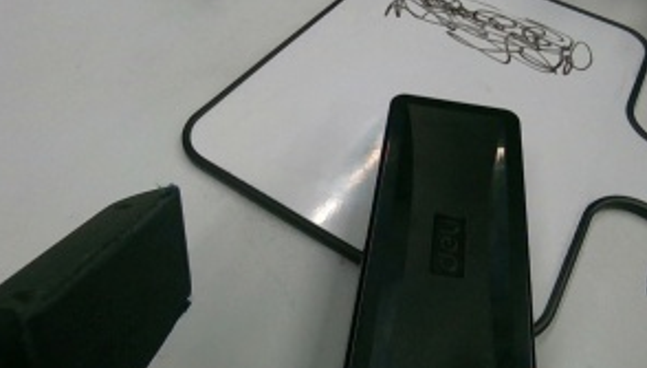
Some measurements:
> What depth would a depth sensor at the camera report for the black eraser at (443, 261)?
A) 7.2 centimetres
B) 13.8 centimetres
B) 13.8 centimetres
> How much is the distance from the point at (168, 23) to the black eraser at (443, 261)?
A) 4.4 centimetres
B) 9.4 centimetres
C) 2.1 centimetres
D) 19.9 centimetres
D) 19.9 centimetres
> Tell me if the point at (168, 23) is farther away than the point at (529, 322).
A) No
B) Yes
B) Yes
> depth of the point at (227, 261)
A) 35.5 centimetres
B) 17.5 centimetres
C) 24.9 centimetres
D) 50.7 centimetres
B) 17.5 centimetres
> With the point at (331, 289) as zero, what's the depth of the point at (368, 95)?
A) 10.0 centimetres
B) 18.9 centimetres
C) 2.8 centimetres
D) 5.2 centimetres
D) 5.2 centimetres
